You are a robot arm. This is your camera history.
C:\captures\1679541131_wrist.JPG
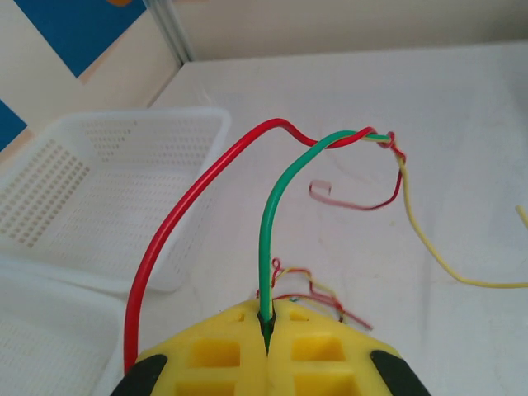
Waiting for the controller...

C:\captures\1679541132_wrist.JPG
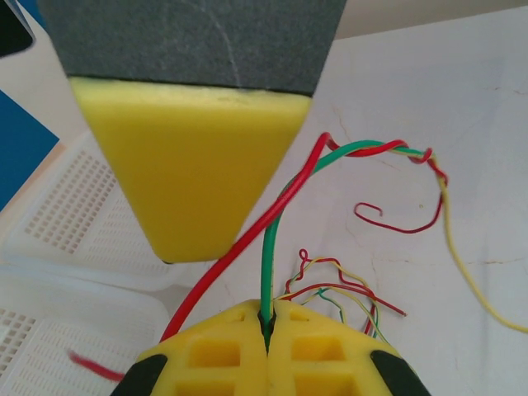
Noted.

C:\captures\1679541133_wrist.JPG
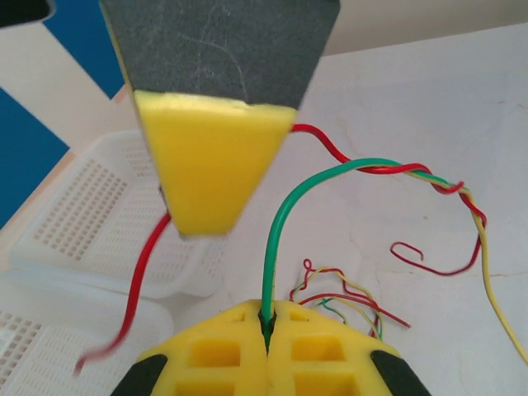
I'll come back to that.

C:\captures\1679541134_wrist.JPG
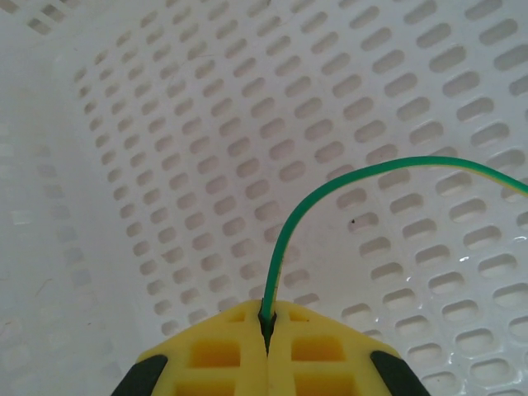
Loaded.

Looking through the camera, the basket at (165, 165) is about 142 mm away.
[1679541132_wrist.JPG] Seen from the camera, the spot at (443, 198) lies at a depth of 362 mm.
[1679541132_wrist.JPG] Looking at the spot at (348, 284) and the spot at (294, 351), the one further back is the spot at (348, 284).
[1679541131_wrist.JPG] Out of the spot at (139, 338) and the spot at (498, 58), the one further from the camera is the spot at (498, 58).
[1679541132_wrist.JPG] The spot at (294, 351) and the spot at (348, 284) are 296 mm apart.
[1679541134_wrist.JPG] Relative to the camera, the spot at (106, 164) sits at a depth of 154 mm.
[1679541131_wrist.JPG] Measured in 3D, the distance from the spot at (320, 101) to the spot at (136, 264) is 388 mm.
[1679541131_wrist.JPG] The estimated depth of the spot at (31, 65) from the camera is 507 mm.
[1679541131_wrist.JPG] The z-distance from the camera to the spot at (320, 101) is 553 mm.
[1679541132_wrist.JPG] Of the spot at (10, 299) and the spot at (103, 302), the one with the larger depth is the spot at (10, 299).
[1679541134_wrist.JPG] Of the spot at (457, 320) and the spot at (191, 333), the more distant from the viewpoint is the spot at (457, 320).
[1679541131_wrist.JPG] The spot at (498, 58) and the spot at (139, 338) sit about 649 mm from each other.
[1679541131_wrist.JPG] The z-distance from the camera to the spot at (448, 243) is 349 mm.
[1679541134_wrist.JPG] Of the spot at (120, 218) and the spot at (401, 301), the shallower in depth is the spot at (401, 301).
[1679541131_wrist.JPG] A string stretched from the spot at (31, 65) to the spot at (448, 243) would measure 643 mm.
